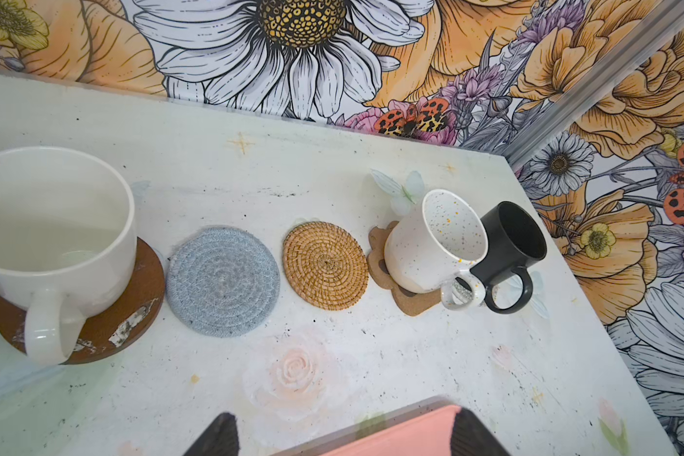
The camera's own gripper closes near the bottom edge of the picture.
How far to the side of the end effector does the paw-shaped coaster located at (x=406, y=298) lie (cm)? 7.8 right
Is the grey-blue woven coaster located at (x=221, y=283) further left than the gripper is? Return a boolean. True
How much lateral travel brings the tool tip in line with the tan rattan coaster located at (x=325, y=266) (cm)? 2.1 left
Identify whether the black cup is left or right of the gripper in the image. right
How far away along the pointing direction is the grey-blue woven coaster located at (x=221, y=283) from the gripper fingertips (cm)? Number only. 20.6
